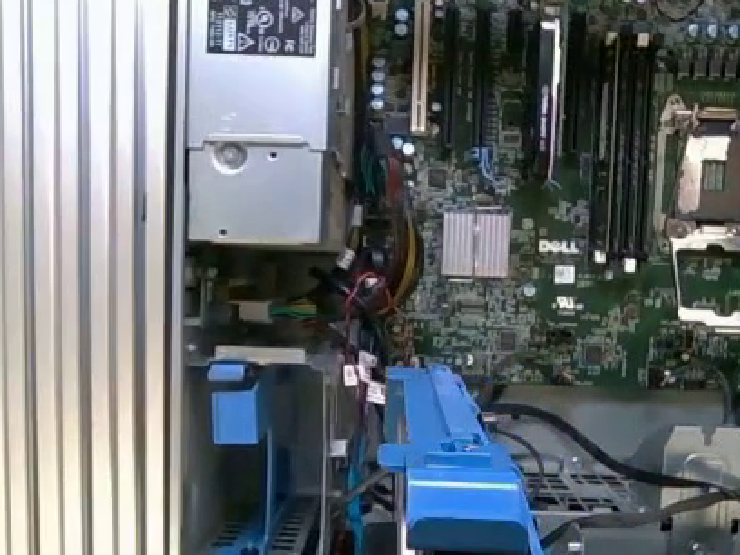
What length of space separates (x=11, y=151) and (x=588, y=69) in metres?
0.412

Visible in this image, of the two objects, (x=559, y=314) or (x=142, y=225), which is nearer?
(x=559, y=314)

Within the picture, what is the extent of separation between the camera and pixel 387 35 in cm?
48.9

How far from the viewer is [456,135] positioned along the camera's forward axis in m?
0.491

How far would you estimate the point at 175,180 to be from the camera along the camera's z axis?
1.147 ft

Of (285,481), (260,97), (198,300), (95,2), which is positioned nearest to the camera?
(260,97)

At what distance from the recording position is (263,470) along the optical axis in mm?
438

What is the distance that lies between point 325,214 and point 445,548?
26.6 cm

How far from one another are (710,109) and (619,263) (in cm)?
11.8

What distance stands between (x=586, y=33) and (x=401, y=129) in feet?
0.452

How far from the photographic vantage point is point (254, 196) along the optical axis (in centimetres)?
34.9

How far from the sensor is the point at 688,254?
0.480 meters

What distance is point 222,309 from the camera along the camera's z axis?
1.238 ft

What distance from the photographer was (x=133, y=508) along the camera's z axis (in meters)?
0.530

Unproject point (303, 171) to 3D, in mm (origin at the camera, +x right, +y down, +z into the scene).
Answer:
(-31, -50, 348)

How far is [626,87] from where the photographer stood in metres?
0.480

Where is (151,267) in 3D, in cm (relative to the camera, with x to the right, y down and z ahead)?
(-16.0, -0.7, 53.2)

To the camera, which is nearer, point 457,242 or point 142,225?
point 457,242

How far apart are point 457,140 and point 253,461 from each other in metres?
0.250

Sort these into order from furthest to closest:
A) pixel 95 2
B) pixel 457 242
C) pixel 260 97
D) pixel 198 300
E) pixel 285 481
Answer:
1. pixel 95 2
2. pixel 457 242
3. pixel 285 481
4. pixel 198 300
5. pixel 260 97

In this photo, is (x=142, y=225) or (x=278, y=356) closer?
(x=278, y=356)

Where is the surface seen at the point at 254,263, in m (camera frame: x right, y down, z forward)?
(-0.068, -0.007, 0.430)

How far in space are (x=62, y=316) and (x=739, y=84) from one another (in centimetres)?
50.4
